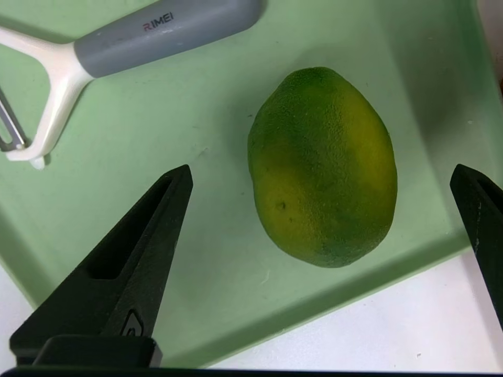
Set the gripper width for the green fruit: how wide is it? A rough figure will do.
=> Maybe 6 centimetres.
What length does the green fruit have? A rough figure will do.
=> 8 centimetres end to end.
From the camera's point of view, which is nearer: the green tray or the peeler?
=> Pretty sure it's the peeler.
